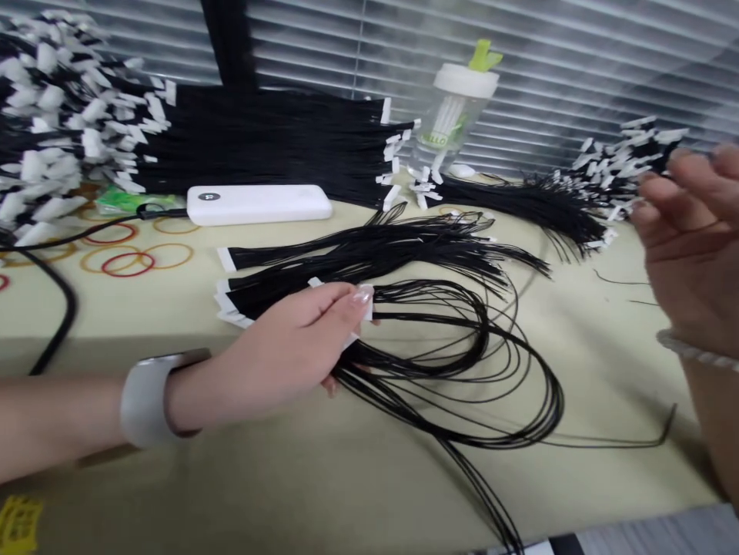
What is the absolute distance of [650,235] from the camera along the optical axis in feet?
0.551

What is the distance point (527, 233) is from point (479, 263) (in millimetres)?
135

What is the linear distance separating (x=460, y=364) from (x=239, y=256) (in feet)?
0.751

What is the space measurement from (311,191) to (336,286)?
216 millimetres

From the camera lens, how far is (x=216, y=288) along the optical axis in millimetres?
210

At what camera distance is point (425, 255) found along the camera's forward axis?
0.288 m

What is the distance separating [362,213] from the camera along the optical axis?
1.131ft

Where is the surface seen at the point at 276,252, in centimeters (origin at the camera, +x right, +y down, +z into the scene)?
(-9.4, -3.3, 25.6)

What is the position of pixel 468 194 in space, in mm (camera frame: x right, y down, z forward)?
(151, -169, 383)

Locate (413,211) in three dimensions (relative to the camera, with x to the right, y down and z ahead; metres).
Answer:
(0.065, -0.129, 0.370)

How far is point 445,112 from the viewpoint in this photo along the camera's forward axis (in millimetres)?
369

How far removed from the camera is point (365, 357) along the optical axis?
159 mm

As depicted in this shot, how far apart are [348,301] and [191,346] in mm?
114

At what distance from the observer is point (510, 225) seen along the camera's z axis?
37.6 centimetres

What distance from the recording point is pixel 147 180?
279 mm

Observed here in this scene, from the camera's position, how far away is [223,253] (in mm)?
236
